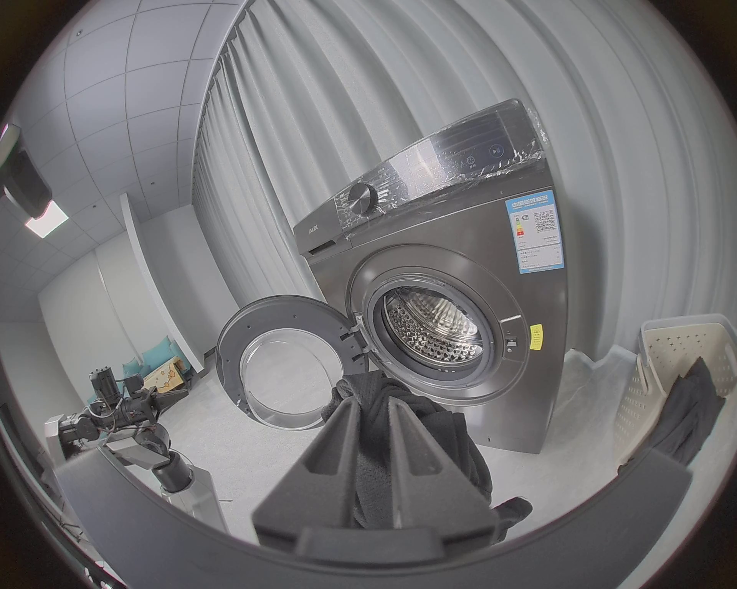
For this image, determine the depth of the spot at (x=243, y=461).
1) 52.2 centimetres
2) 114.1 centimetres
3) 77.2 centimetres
3
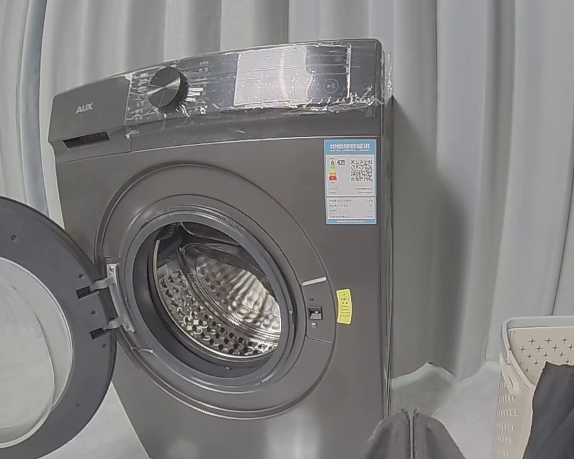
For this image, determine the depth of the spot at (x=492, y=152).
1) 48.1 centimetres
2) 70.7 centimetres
2
